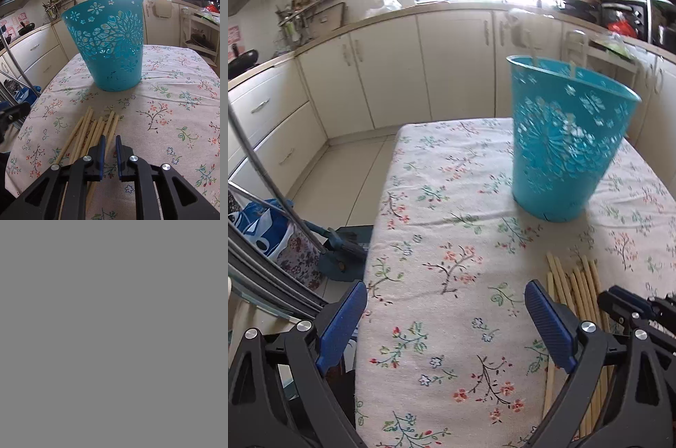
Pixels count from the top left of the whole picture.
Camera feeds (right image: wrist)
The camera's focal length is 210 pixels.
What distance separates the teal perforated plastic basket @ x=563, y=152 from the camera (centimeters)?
approximately 15.2 cm
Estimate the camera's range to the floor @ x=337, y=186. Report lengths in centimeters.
approximately 99.5 cm
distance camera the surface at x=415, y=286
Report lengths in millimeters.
approximately 186 mm
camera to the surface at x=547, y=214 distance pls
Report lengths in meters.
approximately 0.220 m
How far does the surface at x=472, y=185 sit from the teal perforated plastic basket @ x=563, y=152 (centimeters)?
approximately 13.5 cm
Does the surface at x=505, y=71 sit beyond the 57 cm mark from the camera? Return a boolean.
true
